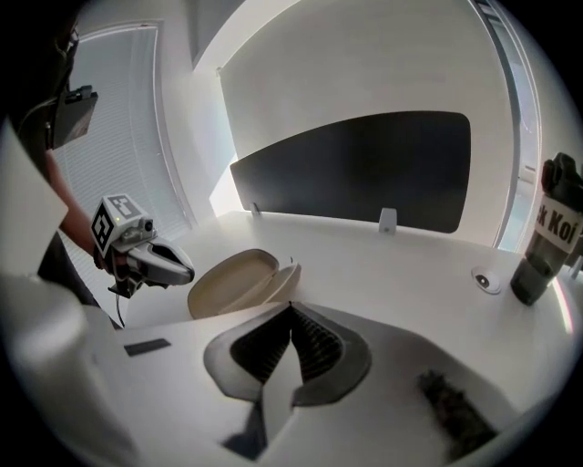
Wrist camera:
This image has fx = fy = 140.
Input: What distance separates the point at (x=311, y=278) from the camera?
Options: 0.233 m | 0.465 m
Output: 0.233 m
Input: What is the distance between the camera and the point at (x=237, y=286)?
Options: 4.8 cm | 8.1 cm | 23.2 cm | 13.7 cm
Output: 23.2 cm
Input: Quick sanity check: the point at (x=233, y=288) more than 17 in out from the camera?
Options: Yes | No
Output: No
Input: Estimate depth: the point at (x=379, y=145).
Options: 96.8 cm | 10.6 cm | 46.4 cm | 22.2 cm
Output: 22.2 cm
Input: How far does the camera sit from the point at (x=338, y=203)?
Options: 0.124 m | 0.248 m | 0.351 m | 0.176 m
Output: 0.351 m
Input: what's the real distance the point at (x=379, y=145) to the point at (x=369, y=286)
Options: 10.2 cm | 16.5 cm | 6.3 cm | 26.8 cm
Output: 26.8 cm
